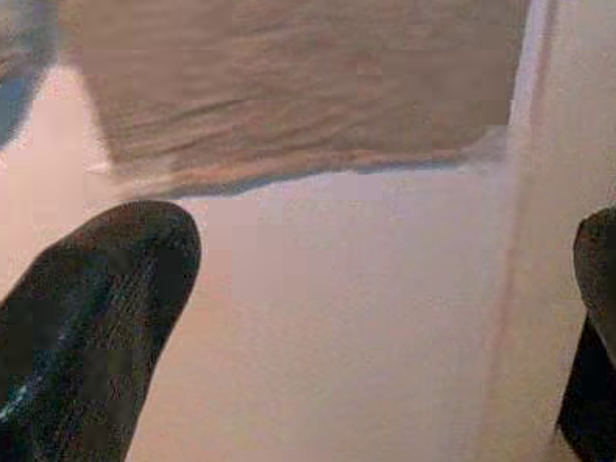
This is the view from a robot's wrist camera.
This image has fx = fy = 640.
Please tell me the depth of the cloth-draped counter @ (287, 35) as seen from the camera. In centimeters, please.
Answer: 42.7 cm
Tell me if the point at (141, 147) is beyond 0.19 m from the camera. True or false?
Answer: True
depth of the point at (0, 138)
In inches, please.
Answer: 18.1 in
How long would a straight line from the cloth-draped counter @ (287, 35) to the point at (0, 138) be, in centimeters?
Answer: 22.0 cm
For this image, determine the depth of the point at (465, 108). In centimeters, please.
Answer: 48.7 cm
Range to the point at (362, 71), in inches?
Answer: 17.8 in
